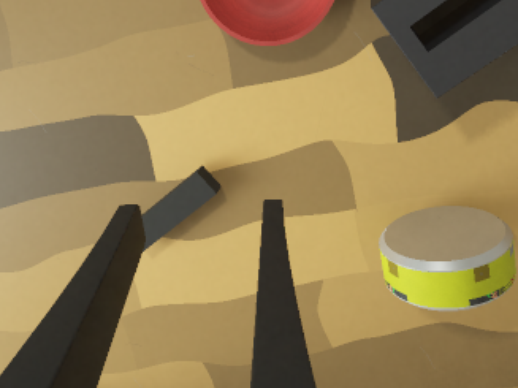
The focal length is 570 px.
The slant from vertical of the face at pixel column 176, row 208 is 90°.
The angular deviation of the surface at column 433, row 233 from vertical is 0°.
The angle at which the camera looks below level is 64°.
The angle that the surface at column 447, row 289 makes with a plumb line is 85°.
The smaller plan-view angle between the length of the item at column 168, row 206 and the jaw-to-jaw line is 39°.
